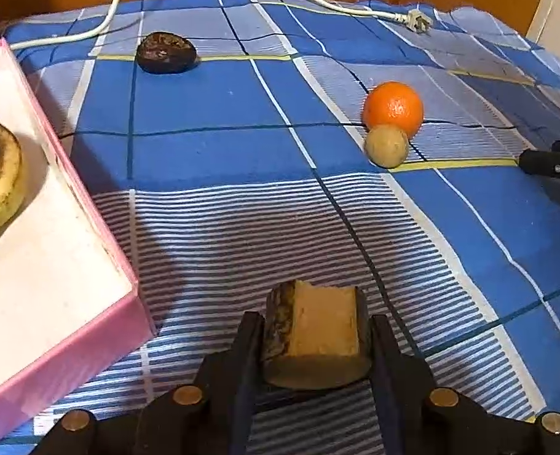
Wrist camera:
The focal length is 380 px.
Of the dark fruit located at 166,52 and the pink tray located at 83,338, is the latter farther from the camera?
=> No
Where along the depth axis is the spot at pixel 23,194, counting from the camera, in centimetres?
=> 14.2 cm
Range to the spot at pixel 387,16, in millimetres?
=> 433 mm
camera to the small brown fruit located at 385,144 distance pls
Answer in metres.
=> 0.196 m
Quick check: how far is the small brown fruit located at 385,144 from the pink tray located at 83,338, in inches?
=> 6.7 in
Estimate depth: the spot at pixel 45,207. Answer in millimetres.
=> 147 mm
